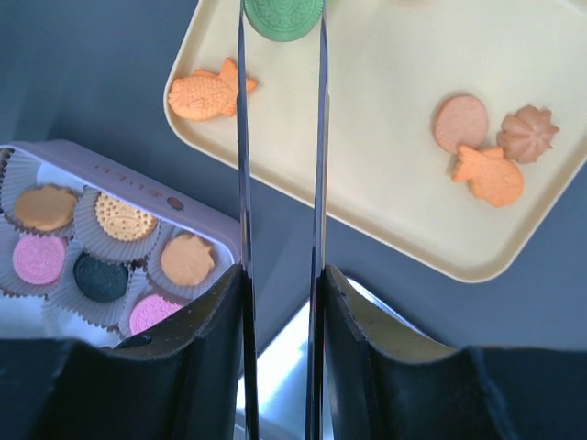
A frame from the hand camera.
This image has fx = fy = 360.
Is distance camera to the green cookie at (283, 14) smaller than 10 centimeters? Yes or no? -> no
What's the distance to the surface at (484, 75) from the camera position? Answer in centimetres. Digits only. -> 27
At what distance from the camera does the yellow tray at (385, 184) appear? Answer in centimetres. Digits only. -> 29
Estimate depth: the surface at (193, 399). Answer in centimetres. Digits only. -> 6
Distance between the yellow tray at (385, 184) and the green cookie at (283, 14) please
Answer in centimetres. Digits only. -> 15
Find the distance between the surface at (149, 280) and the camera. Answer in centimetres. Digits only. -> 28
